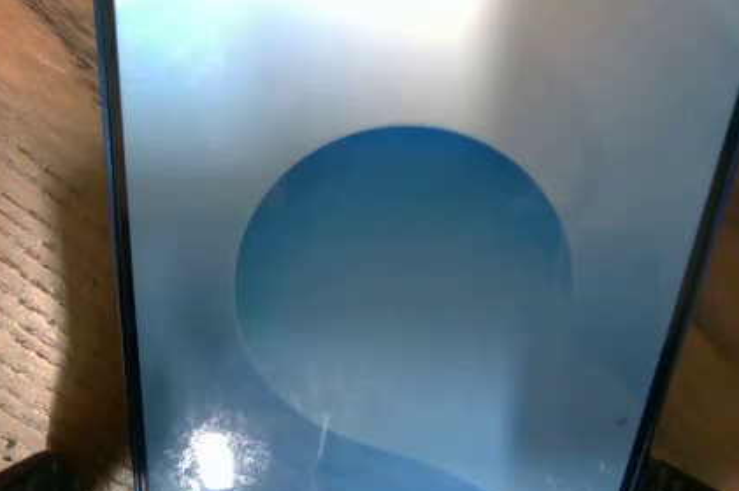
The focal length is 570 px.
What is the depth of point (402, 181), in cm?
7.3
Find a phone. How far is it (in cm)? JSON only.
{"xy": [425, 144], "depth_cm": 7.1}
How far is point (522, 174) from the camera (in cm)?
7.3
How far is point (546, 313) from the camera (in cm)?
8.0
